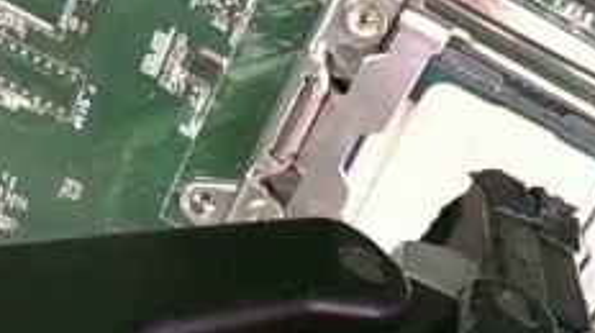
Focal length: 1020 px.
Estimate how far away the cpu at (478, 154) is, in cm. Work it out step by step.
Actual size: about 4.0 cm
Endpoints: (351, 176), (560, 140)
Apparent size = sqrt((560 - 351)^2 + (176 - 140)^2) = 212 px
Distance = focal length * actual size / apparent size = 1020 * 4.0 / 212 = 19.2 cm
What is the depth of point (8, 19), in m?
0.193
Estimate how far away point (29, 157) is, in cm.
20.6
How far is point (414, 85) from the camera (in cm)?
18.7
